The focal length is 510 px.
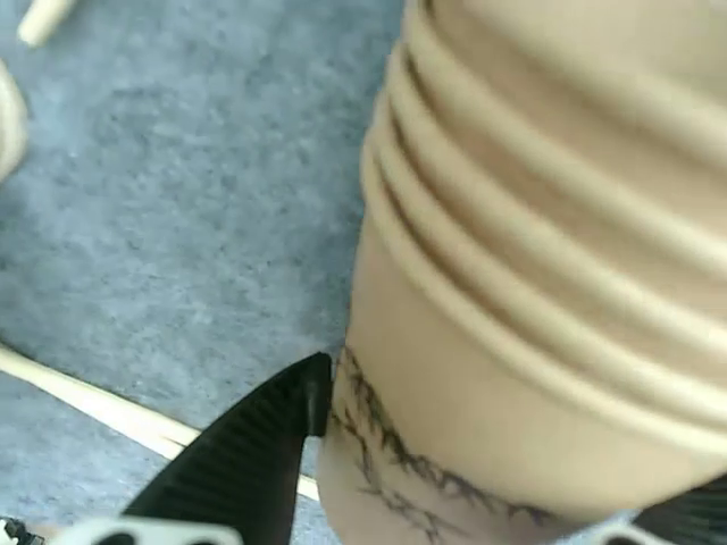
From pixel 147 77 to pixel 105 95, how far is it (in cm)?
1.2

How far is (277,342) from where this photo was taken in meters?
0.15

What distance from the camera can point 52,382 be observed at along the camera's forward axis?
0.548 feet

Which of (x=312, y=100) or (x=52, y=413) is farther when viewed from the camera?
(x=52, y=413)

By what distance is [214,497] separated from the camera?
0.09 metres

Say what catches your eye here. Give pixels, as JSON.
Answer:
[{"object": "paper cups", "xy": [533, 227]}]

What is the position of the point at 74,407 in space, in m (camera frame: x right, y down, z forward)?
(-0.098, 0.046, 0.177)

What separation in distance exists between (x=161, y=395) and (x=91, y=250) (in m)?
0.06

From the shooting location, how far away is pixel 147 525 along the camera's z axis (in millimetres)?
72

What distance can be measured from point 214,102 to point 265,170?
0.058 ft

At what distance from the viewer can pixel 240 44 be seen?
10.2 centimetres

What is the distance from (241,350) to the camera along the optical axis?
150 mm

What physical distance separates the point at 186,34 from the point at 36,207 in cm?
6.4

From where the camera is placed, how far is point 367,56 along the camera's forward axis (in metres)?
0.10

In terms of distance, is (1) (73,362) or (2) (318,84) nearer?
(2) (318,84)

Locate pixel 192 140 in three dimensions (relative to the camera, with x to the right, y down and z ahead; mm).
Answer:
(-37, -30, 116)

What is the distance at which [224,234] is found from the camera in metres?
0.13
